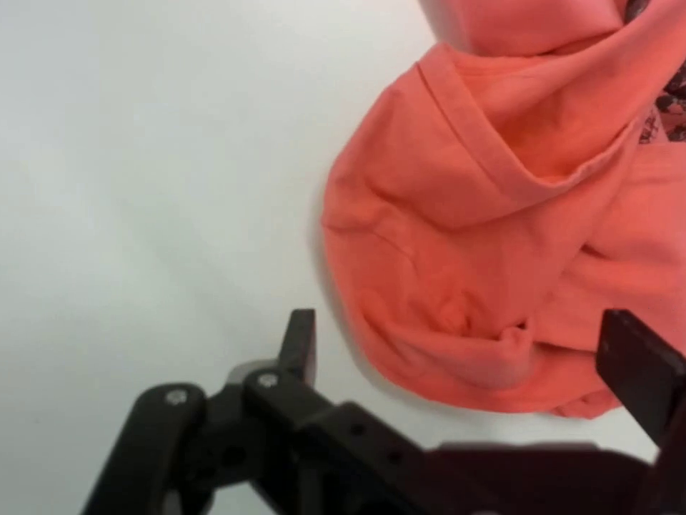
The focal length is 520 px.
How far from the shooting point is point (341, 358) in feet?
0.904

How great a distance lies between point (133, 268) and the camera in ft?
0.805

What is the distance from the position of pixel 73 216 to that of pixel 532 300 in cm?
21.6

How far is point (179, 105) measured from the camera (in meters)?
0.233

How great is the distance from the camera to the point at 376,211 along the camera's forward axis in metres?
0.236

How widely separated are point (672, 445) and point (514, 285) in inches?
6.73

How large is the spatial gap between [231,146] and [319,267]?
0.071 m

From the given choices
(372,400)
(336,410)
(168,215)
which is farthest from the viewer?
(372,400)

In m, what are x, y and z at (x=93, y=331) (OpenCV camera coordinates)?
(-0.117, 0.035, 0.248)

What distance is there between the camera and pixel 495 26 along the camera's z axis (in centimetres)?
21.8

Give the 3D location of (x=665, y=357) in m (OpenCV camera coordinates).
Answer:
(0.078, 0.024, 0.125)

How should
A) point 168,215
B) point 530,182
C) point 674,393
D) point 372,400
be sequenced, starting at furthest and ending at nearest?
point 372,400 → point 168,215 → point 530,182 → point 674,393

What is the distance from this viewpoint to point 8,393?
0.246 m

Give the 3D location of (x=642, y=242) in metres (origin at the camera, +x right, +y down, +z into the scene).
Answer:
(0.137, -0.007, 0.237)

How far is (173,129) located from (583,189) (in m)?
0.181

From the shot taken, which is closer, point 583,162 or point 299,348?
point 299,348

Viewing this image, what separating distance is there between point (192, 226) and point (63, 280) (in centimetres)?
6.2

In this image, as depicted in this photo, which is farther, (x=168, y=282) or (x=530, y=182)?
(x=168, y=282)

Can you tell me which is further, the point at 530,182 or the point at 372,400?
the point at 372,400

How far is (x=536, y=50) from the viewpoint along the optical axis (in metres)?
0.216

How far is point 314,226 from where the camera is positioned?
257 mm

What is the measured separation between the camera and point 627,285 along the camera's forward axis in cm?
25.0

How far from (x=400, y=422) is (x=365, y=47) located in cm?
19.6
